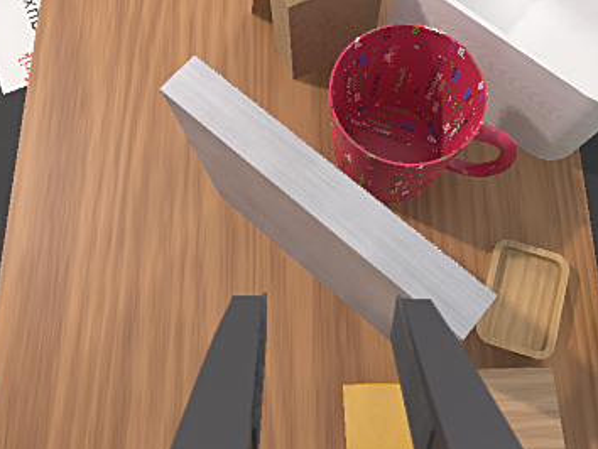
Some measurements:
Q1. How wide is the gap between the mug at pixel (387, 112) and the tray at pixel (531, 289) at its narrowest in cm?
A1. 5

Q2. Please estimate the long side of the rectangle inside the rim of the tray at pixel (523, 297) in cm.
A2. 6

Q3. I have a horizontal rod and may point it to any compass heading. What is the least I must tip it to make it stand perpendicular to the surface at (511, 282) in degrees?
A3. 90

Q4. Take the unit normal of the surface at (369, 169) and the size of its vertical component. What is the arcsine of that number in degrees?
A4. 4

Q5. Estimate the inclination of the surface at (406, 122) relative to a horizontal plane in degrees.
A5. 1

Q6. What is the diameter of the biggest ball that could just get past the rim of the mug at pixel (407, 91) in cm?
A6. 9

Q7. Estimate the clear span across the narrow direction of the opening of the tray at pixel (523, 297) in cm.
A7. 4

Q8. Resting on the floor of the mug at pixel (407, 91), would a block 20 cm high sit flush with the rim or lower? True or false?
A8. False.

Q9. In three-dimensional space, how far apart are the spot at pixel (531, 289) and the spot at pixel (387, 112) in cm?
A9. 16

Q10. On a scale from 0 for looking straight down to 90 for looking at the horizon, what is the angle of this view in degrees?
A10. 14

